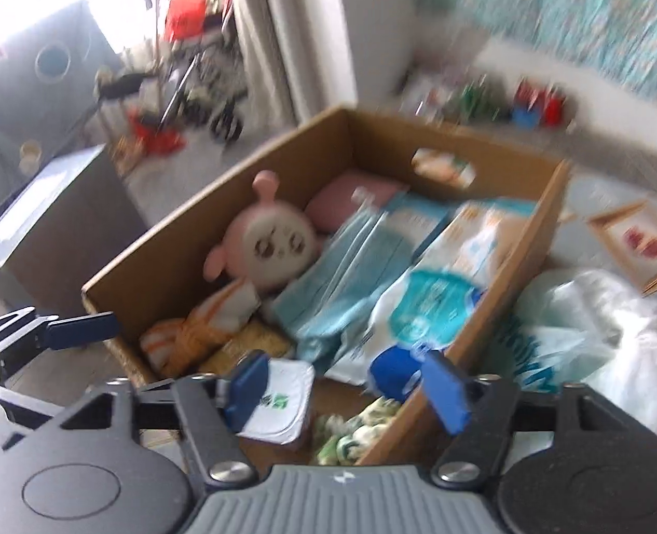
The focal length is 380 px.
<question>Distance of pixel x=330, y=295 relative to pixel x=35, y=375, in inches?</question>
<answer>51.8 in</answer>
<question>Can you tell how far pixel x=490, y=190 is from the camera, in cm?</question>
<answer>39.8 cm</answer>
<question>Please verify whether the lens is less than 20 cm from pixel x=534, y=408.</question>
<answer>yep</answer>
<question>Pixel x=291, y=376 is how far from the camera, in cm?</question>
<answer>27.5 cm</answer>
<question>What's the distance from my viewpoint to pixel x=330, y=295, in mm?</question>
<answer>361 mm</answer>
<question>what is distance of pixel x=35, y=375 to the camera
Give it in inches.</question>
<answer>41.8 in</answer>
